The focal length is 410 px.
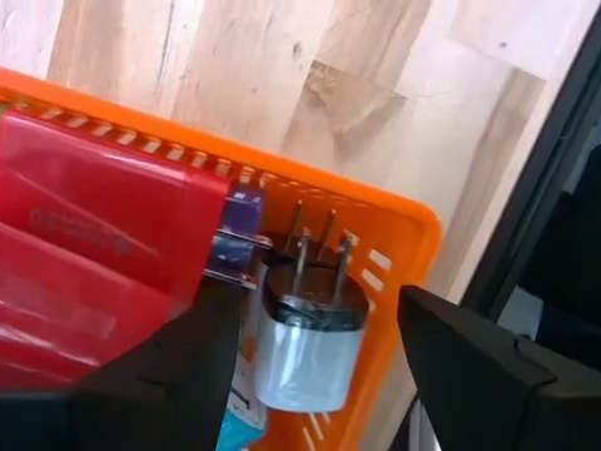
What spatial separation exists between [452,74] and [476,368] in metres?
0.118

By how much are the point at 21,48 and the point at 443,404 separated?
0.167 metres

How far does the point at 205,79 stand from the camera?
5.65 inches

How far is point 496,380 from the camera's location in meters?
0.067

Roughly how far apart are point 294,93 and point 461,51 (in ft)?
0.209

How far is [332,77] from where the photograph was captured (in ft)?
0.487

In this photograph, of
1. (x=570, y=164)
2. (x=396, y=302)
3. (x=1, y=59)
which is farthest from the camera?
(x=570, y=164)

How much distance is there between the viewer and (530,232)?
16.8 cm

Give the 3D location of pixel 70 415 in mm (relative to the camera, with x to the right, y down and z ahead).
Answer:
(-20, 17, 35)

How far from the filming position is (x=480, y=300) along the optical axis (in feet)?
0.569

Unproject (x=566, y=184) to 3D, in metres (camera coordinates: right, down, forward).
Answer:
(0.291, -0.044, 0.452)

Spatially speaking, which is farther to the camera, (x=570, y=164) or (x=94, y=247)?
(x=570, y=164)

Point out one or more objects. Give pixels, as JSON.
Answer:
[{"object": "white plug adapter", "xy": [307, 357]}, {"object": "orange tray", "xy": [407, 226]}]

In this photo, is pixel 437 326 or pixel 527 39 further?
pixel 527 39

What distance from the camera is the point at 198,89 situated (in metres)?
0.144

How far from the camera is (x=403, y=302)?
104 mm

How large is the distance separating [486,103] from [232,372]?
0.134 metres

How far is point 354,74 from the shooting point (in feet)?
0.489
